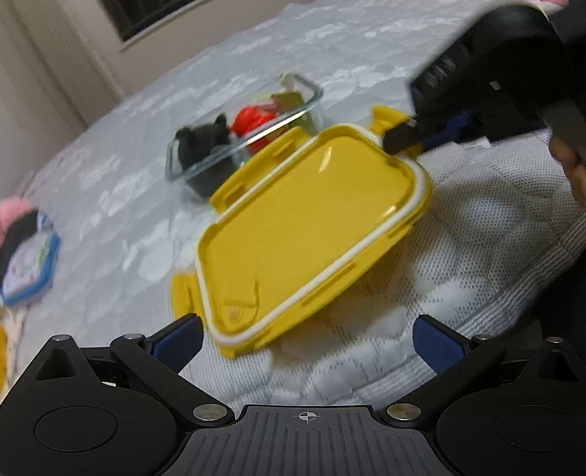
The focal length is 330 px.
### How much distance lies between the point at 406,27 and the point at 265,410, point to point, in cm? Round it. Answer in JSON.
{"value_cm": 71}

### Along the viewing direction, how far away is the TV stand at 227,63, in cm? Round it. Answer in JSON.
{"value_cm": null}

